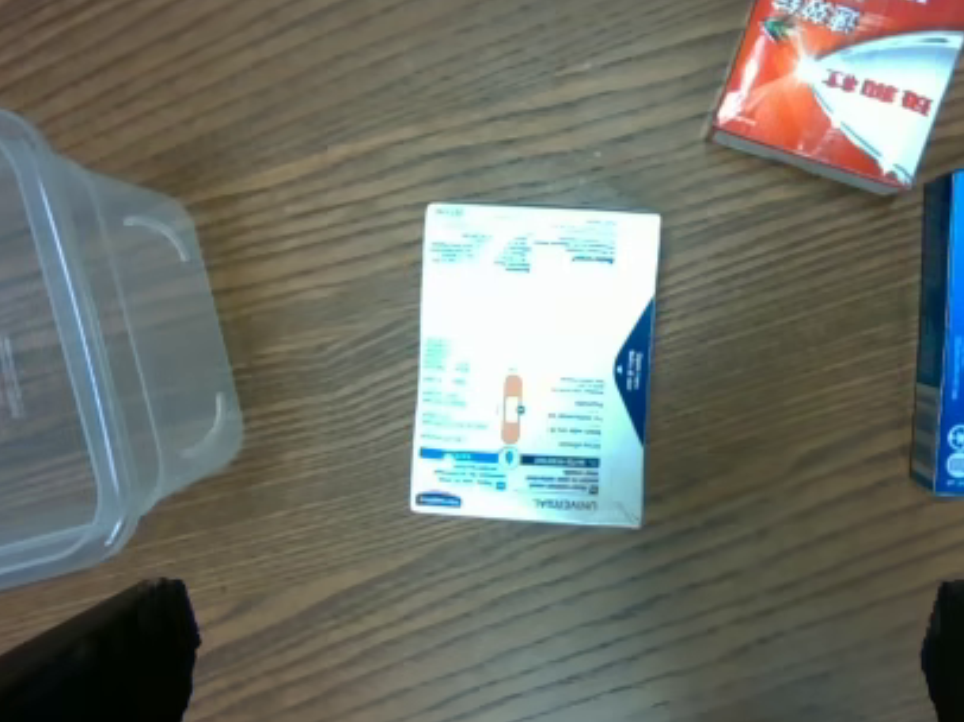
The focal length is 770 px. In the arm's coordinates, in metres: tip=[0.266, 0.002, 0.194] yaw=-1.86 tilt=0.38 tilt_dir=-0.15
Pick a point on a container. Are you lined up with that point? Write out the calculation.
Container: at (20, 404)
Where the gripper would land: (578, 416)
Offset right in the picture ≈ -0.235 m
Offset up in the picture ≈ -0.007 m
Picture right, in the arm's axes = (cos(yaw), sin(yaw)) = (cos(-1.86), sin(-1.86)) = (-0.285, -0.958)
Picture up, in the arm's axes = (-sin(yaw), cos(yaw)) = (0.958, -0.285)
Move = offset right × picture right + offset up × picture up = -0.235 × (-0.285, -0.958) + (-0.007) × (0.958, -0.285) = (0.060, 0.227) m
Goal = tip + move = (0.266, 0.002) + (0.060, 0.227) = (0.326, 0.229) m
Distance to move = √(0.060² + 0.227²) = 0.235 m
Lined up (within 0.02 m)? 0.235 ≥ 0.02, so no
